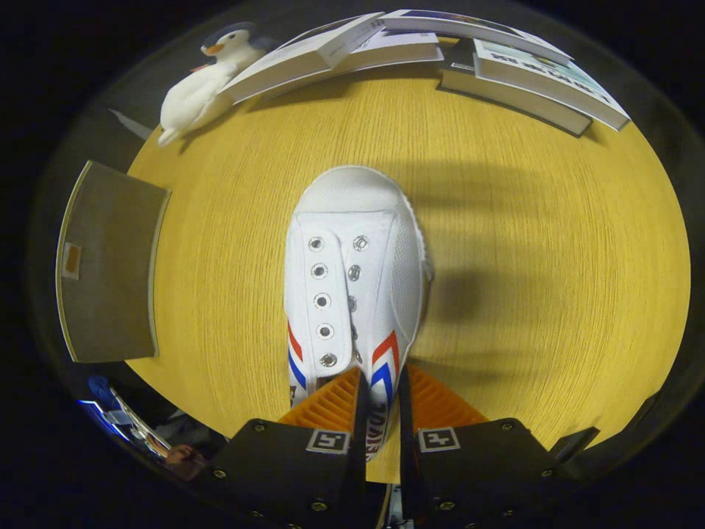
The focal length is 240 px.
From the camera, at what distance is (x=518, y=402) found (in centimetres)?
12.8

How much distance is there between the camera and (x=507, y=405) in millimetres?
131

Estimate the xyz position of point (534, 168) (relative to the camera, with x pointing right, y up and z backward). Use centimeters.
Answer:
(15.6, 10.2, -15.2)

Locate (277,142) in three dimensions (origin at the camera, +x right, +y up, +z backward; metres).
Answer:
(-0.089, 0.156, -0.230)

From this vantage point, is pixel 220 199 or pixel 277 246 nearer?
pixel 277 246

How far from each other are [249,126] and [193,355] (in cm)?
33.5

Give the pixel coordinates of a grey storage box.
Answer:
[109,265]

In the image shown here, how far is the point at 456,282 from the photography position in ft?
0.52

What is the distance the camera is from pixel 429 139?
0.601 ft

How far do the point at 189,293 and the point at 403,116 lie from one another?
313 millimetres

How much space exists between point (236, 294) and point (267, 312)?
4.1cm

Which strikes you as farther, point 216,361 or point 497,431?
point 216,361

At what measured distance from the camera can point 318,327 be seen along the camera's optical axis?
0.14 metres

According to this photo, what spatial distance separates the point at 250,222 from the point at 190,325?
0.499ft

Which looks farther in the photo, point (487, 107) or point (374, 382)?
point (487, 107)

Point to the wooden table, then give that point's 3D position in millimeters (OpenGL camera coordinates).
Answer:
[531,293], at (132, -24, -143)

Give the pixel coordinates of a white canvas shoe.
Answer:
[352,271]

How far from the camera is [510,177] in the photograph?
158 millimetres

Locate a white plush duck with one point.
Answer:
(200, 84)

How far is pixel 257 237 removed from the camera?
0.21m

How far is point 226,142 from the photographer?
0.848 ft
